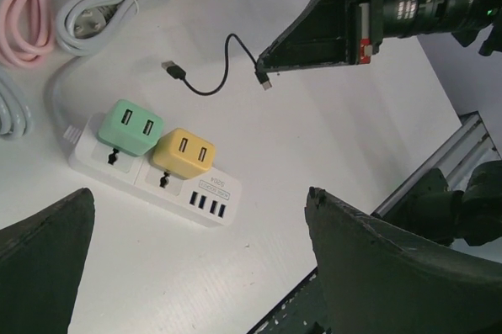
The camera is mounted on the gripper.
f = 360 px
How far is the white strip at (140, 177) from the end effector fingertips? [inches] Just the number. 6.7
